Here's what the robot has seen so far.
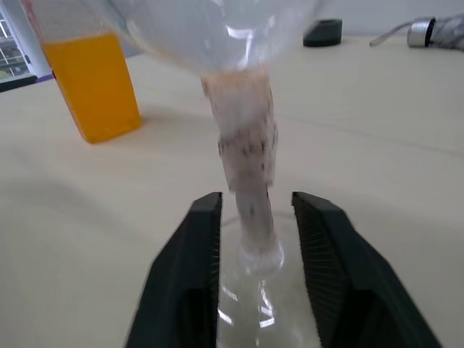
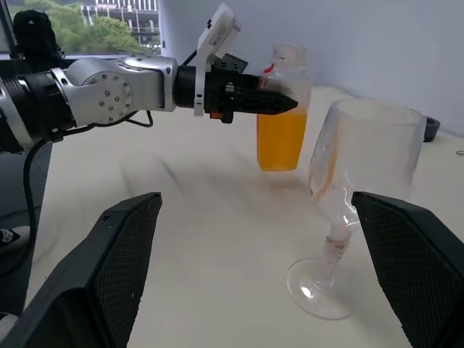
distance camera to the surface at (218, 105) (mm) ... 347
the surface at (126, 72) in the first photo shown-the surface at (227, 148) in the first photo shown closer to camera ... surface at (227, 148) in the first photo shown
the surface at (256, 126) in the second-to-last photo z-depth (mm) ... 75
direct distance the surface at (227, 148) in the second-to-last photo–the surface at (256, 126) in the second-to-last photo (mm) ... 10
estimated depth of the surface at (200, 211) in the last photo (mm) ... 367
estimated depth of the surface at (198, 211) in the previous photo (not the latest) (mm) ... 79
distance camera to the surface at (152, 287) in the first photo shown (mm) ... 61
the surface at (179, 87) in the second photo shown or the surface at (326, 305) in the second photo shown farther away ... surface at (179, 87) in the second photo shown
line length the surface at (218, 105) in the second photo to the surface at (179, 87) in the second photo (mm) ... 52
